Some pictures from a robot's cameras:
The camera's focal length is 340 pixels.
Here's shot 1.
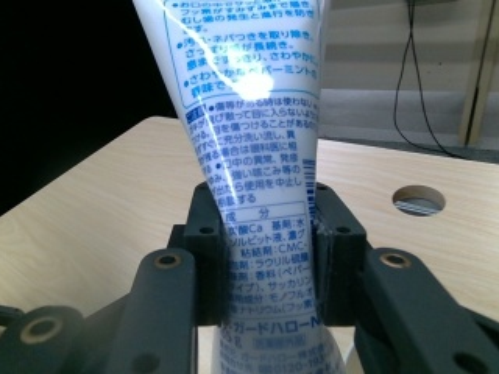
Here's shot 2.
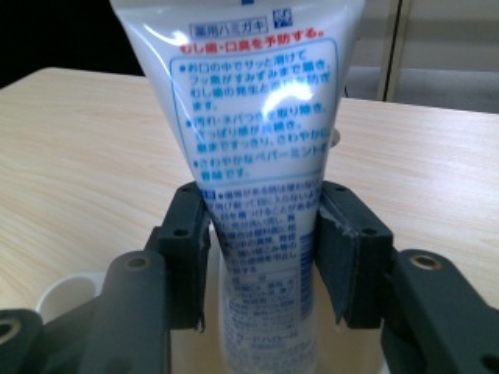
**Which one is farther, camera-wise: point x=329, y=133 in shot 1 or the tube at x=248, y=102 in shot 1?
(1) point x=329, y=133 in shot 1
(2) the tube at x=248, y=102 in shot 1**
1

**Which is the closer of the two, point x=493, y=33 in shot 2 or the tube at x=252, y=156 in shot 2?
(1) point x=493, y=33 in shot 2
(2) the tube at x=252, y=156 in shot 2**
2

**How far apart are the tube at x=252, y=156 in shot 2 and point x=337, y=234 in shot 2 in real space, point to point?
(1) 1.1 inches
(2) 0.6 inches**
1

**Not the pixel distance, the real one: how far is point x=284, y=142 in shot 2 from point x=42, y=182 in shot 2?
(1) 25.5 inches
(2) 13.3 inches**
2

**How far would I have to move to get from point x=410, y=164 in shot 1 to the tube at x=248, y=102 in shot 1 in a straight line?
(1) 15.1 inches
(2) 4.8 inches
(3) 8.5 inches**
1

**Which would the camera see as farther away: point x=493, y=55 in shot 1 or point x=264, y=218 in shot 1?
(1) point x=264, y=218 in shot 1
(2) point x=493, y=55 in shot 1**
2

